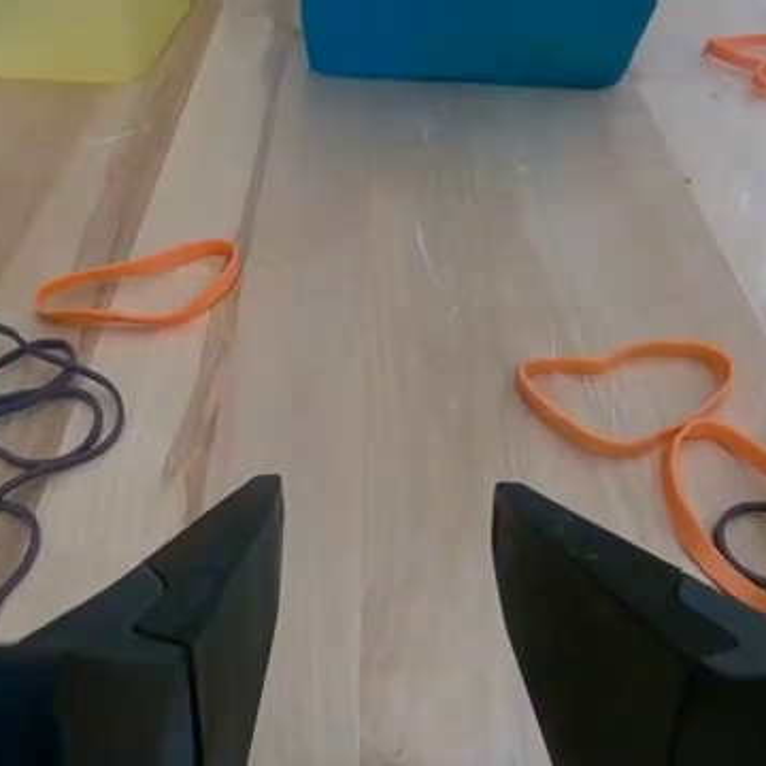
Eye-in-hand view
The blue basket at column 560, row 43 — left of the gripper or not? no
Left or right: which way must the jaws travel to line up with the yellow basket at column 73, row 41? Should be left.
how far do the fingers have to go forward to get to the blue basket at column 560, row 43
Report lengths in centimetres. About 28.4 cm along the axis.
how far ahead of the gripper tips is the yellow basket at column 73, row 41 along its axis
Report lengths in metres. I'd say 0.297 m.
